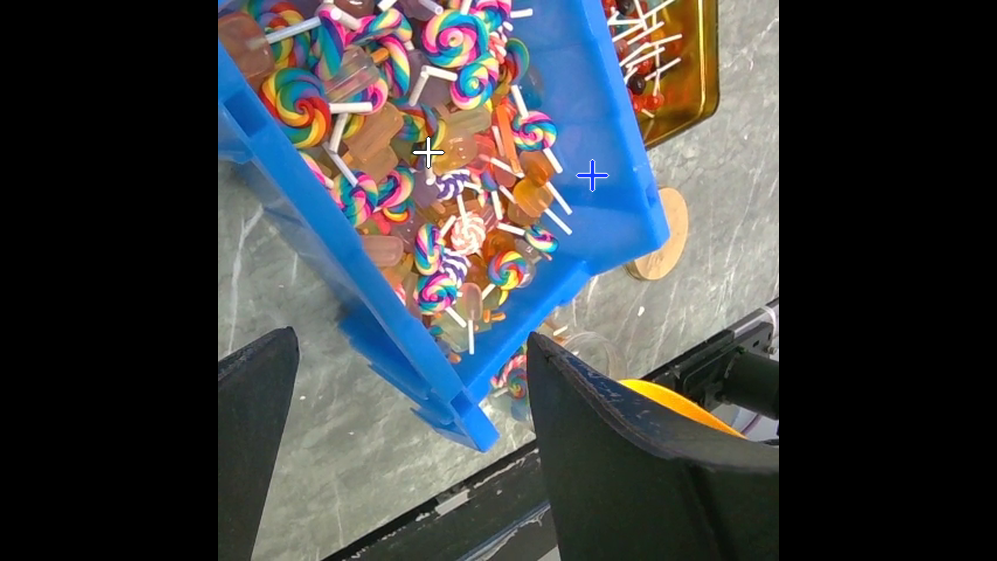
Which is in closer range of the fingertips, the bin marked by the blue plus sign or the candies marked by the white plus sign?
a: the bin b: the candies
b

